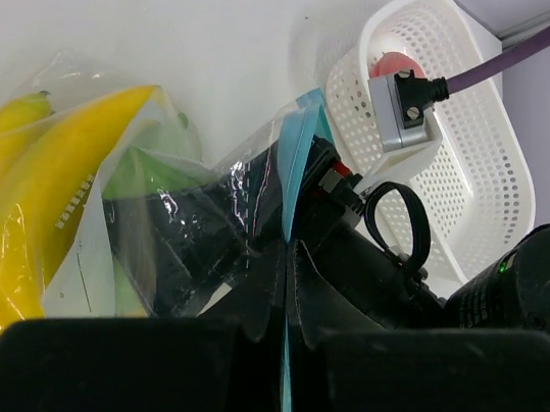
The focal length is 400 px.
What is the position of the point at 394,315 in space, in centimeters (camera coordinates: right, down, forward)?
(5.1, 4.7, 17.1)

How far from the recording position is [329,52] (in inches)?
18.71

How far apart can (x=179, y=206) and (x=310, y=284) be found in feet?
0.327

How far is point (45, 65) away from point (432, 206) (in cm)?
48.0

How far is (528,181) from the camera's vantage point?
55.2 centimetres

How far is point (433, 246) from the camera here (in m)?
0.438

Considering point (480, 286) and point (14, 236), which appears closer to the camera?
point (480, 286)

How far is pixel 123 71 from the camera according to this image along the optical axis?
33.8cm

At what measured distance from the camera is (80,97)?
31.6 centimetres

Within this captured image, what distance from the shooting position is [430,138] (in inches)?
7.19

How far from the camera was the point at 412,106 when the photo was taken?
18.0 cm

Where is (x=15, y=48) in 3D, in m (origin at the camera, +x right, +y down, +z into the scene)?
(-0.193, -0.117, 0.295)

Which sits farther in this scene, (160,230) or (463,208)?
(463,208)

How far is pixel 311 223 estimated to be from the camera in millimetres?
176

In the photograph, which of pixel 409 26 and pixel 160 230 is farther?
pixel 409 26

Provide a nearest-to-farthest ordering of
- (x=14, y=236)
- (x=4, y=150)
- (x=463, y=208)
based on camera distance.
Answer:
1. (x=14, y=236)
2. (x=4, y=150)
3. (x=463, y=208)

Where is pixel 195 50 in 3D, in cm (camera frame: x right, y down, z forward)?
(-7.6, -14.8, 37.7)

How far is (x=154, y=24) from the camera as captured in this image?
0.357m

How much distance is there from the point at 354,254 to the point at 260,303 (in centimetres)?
10.3

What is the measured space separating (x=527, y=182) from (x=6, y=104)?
0.610 metres

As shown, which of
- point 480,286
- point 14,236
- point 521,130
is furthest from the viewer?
point 521,130

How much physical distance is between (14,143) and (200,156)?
0.483ft

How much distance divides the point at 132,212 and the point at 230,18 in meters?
0.282
